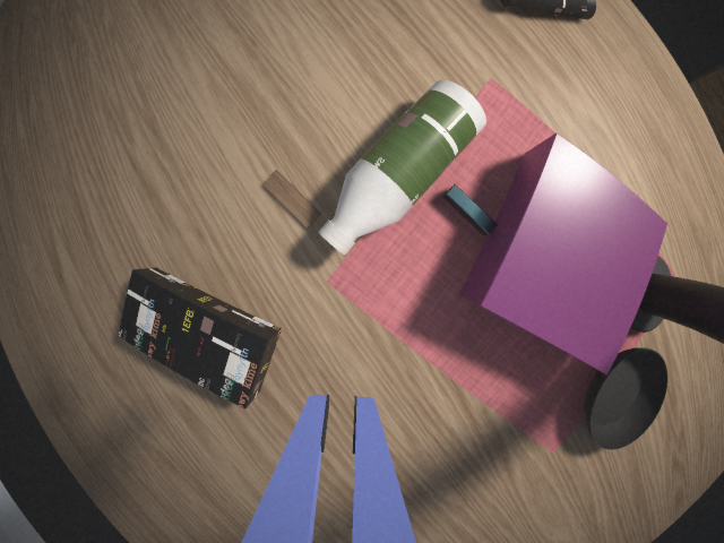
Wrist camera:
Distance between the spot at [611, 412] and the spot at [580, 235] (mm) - 247 mm
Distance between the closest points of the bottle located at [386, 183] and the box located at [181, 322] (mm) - 96 mm
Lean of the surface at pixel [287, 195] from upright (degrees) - 90°
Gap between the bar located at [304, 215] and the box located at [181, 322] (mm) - 99 mm
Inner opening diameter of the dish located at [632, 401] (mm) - 121 mm
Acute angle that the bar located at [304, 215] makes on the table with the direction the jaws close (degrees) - 42°
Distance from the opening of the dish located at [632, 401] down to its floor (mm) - 35 mm
